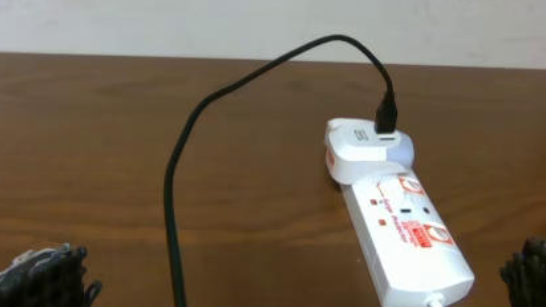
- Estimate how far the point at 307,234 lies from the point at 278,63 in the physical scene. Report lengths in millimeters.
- 331 mm.
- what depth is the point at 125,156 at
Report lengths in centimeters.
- 41.8 cm.
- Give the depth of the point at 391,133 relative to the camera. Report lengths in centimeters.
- 35.8 cm.
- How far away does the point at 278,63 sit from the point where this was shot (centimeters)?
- 60.6 cm.
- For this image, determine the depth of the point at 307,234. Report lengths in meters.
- 0.336 m.
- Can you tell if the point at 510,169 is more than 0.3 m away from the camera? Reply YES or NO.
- YES.
